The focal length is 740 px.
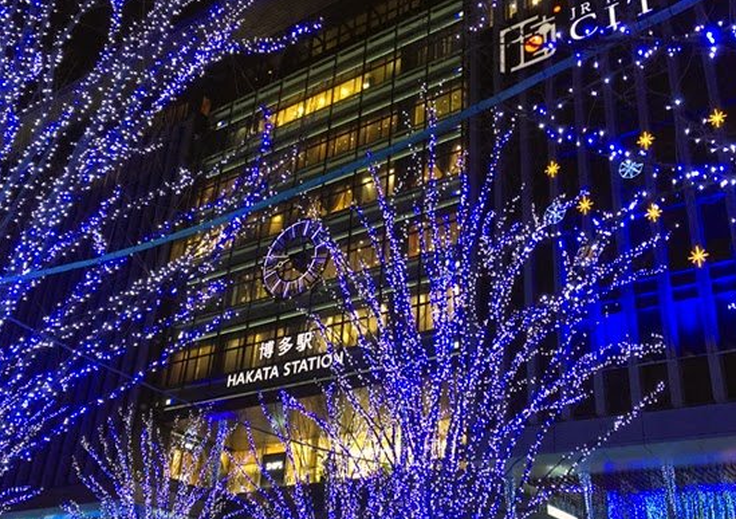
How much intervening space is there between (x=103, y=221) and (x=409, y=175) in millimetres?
19214

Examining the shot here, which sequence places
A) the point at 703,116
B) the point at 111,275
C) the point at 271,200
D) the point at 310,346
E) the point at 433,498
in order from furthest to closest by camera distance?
1. the point at 111,275
2. the point at 310,346
3. the point at 703,116
4. the point at 433,498
5. the point at 271,200

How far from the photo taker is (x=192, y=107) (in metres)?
42.4

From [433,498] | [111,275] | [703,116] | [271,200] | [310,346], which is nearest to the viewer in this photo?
[271,200]

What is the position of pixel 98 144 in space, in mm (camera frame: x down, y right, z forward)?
(-1348, -3153, 8584)

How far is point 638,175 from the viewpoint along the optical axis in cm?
2304

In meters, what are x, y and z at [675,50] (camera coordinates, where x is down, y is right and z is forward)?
(-2.06, 3.02, 7.40)

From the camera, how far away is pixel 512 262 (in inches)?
937

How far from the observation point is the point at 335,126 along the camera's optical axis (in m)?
35.1

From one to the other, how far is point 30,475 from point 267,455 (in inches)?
476

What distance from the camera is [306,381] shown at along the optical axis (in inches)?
1118

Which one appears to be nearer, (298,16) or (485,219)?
(485,219)

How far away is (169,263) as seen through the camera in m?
36.1

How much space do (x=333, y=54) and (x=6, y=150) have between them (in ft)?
103

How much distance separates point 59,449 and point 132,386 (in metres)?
5.34

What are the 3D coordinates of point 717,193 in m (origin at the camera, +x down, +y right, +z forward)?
(-1.88, 10.00, 21.48)

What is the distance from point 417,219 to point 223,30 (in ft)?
62.9

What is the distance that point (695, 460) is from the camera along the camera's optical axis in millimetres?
20587

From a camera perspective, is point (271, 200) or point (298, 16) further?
point (298, 16)

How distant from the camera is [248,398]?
30.3m

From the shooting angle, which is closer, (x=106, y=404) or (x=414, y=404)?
(x=414, y=404)

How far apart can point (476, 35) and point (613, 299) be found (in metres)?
10.0

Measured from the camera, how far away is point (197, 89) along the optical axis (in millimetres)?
42739
